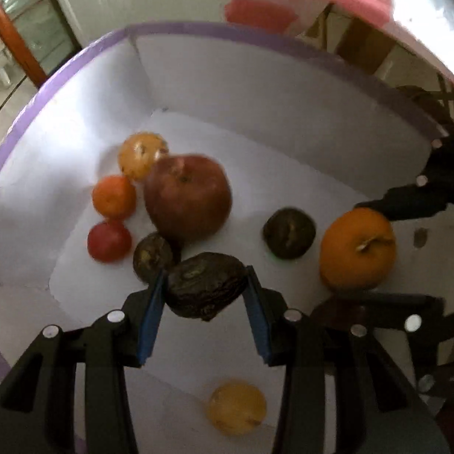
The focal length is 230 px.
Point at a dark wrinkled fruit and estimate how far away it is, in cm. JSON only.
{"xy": [205, 283], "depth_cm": 9.8}
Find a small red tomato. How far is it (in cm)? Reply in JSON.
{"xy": [109, 238], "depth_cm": 17.0}
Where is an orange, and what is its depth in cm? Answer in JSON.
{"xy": [358, 245], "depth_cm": 8.9}
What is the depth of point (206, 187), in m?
0.148
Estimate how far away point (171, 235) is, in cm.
16.6
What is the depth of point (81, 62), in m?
0.128
